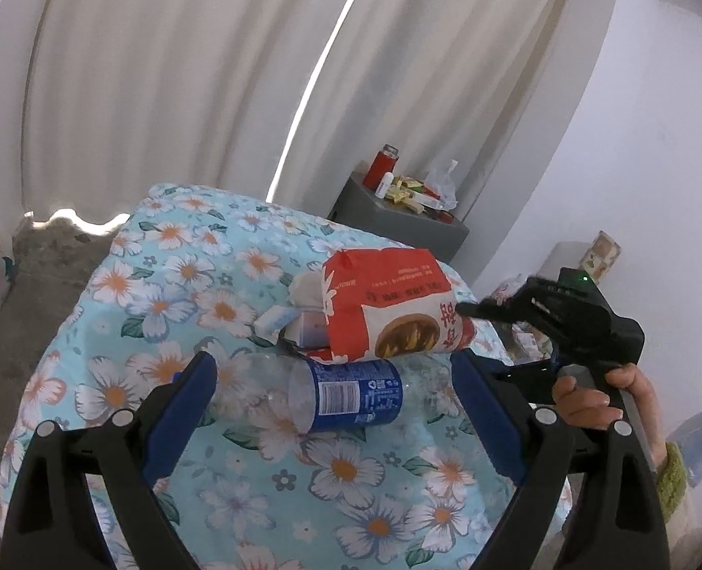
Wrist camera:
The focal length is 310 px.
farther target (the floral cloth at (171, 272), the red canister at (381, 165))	red canister
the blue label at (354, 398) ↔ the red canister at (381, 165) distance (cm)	108
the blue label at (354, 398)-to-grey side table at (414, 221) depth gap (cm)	95
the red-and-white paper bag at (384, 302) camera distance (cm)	24
